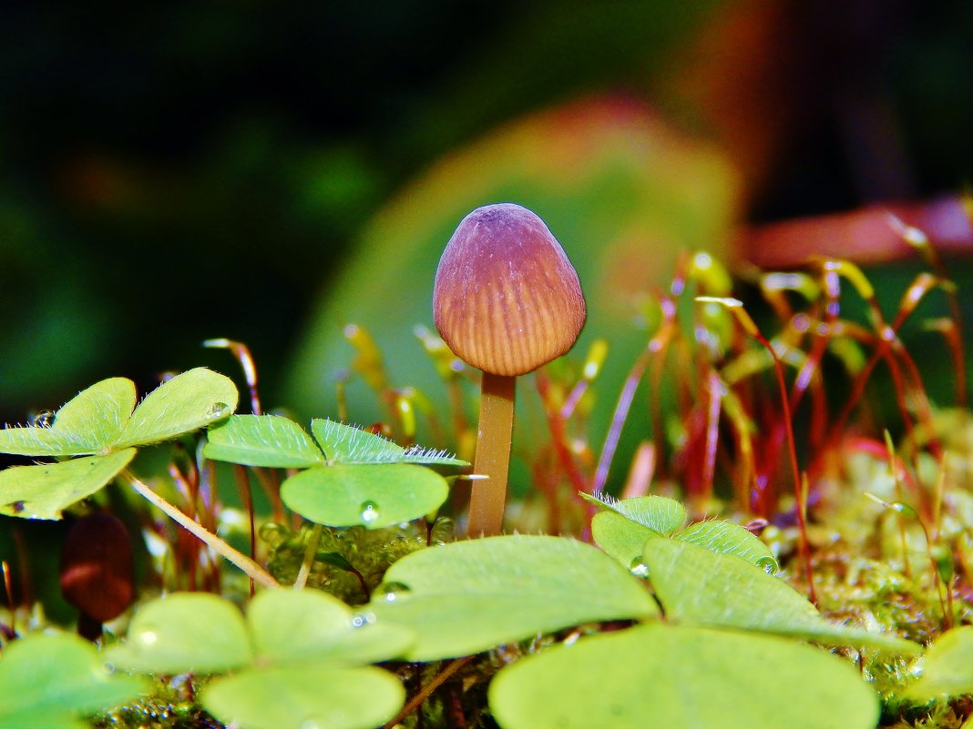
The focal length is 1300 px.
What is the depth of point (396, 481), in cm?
6.2
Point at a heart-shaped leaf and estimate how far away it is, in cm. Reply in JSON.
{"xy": [504, 591], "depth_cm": 5.6}
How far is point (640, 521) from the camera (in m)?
0.067
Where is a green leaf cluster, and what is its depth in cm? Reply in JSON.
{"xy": [337, 470], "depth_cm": 6.4}
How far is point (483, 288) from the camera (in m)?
0.066
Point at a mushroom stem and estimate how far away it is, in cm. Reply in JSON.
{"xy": [491, 454], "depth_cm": 7.1}
